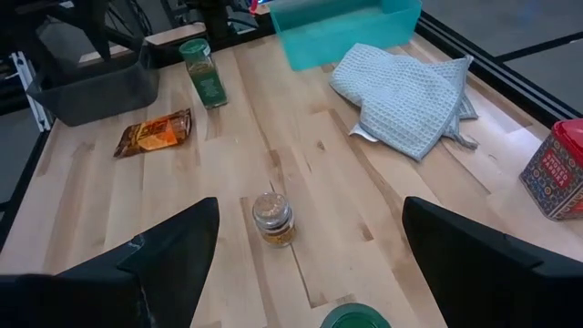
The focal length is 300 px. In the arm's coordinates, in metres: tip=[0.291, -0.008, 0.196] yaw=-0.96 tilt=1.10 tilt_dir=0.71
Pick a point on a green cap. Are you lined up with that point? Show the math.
Green cap: pixel (352, 314)
Going straight down, the gripper lands at: (338, 302)
Error right in the picture ≈ 0.009 m
Error up in the picture ≈ -0.009 m
Picture right, in the arm's axes = (cos(yaw), sin(yaw)) = (cos(-0.96), sin(-0.96)) = (0.574, -0.819)
Picture up, in the arm's axes = (-sin(yaw), cos(yaw)) = (0.819, 0.574)
Move = error right × picture right + error up × picture up = 0.009 × (0.574, -0.819) + (-0.009) × (0.819, 0.574) = (-0.002, -0.013) m
Goal = tip + move = (0.291, -0.008) + (-0.002, -0.013) = (0.289, -0.021) m
Distance to move = √((-0.002)² + (-0.013)²) = 0.013 m
Lined up (within 0.02 m)? 0.013 < 0.02, so yes
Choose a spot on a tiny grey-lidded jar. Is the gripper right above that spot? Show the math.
Tiny grey-lidded jar: pixel (271, 209)
Going straight down, the gripper lands at: (338, 302)
Error right in the picture ≈ -0.058 m
Error up in the picture ≈ 0.104 m
Picture right, in the arm's axes = (cos(yaw), sin(yaw)) = (cos(-0.96), sin(-0.96)) = (0.574, -0.819)
Picture up, in the arm's axes = (-sin(yaw), cos(yaw)) = (0.819, 0.574)
Move = error right × picture right + error up × picture up = -0.058 × (0.574, -0.819) + 0.104 × (0.819, 0.574) = (0.052, 0.107) m
Goal = tip + move = (0.291, -0.008) + (0.052, 0.107) = (0.343, 0.099) m
Distance to move = √(0.052² + 0.107²) = 0.119 m
Lined up (within 0.02 m)? 0.119 ≥ 0.02, so no
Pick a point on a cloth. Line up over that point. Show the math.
Cloth: pixel (405, 91)
Going straight down, the gripper lands at: (338, 302)
Error right in the picture ≈ 0.125 m
Error up in the picture ≈ 0.306 m
Picture right, in the arm's axes = (cos(yaw), sin(yaw)) = (cos(-0.96), sin(-0.96)) = (0.574, -0.819)
Picture up, in the arm's axes = (-sin(yaw), cos(yaw)) = (0.819, 0.574)
Move = error right × picture right + error up × picture up = 0.125 × (0.574, -0.819) + 0.306 × (0.819, 0.574) = (0.322, 0.073) m
Goal = tip + move = (0.291, -0.008) + (0.322, 0.073) = (0.613, 0.065) m
Distance to move = √(0.322² + 0.073²) = 0.330 m
Lined up before moving (within 0.02 m)? 0.330 ≥ 0.02, so no
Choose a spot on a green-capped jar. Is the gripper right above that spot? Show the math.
Green-capped jar: pixel (195, 49)
Going straight down, the gripper lands at: (338, 302)
Error right in the picture ≈ -0.175 m
Error up in the picture ≈ 0.363 m
Picture right, in the arm's axes = (cos(yaw), sin(yaw)) = (cos(-0.96), sin(-0.96)) = (0.574, -0.819)
Picture up, in the arm's axes = (-sin(yaw), cos(yaw)) = (0.819, 0.574)
Move = error right × picture right + error up × picture up = -0.175 × (0.574, -0.819) + 0.363 × (0.819, 0.574) = (0.197, 0.352) m
Goal = tip + move = (0.291, -0.008) + (0.197, 0.352) = (0.488, 0.344) m
Distance to move = √(0.197² + 0.352²) = 0.403 m
Lined up (within 0.02 m)? 0.403 ≥ 0.02, so no
